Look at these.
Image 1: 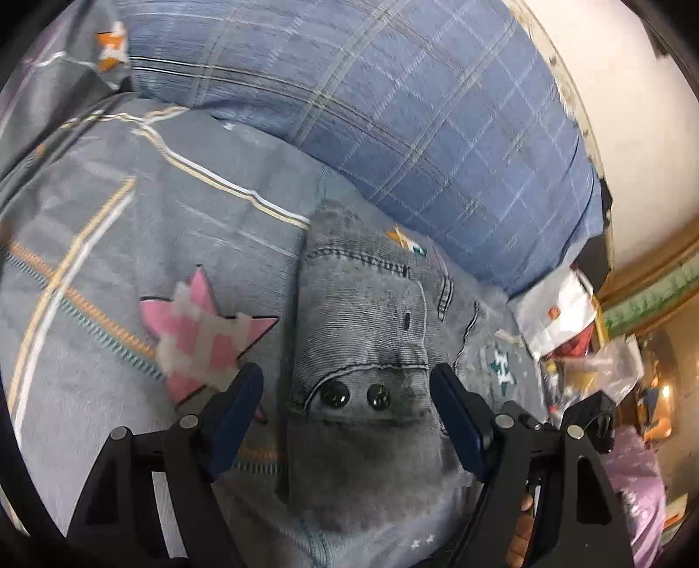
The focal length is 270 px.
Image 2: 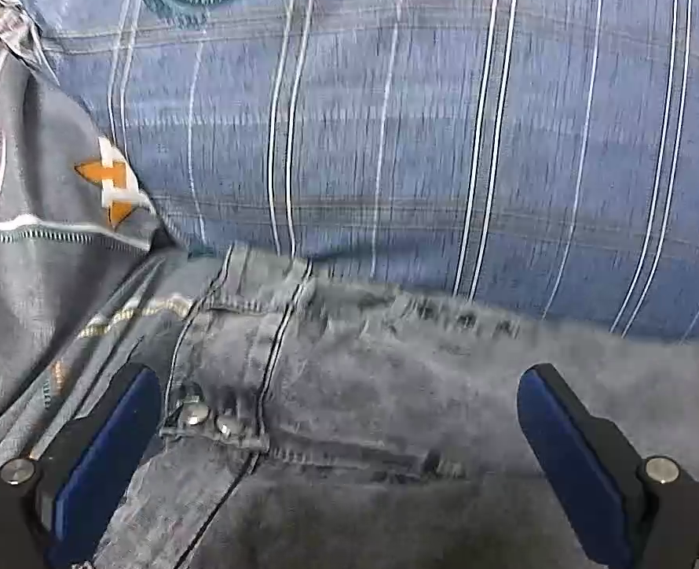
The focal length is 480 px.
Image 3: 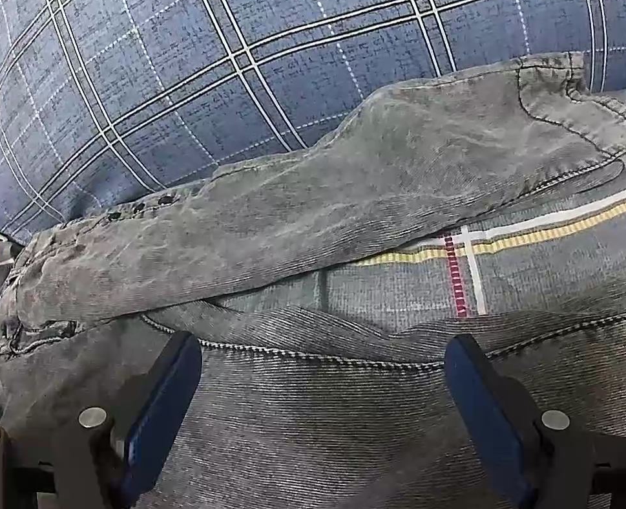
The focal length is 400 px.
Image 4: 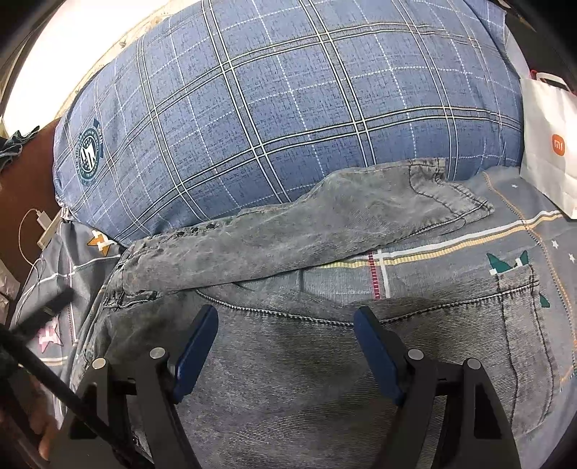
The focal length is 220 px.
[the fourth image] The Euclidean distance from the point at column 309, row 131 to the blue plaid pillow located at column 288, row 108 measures 48 millimeters.
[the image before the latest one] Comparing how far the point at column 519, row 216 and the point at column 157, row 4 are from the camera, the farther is the point at column 157, row 4.
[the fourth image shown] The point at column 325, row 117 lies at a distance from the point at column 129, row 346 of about 415 millimeters.
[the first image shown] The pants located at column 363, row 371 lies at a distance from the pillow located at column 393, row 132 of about 341 millimeters.
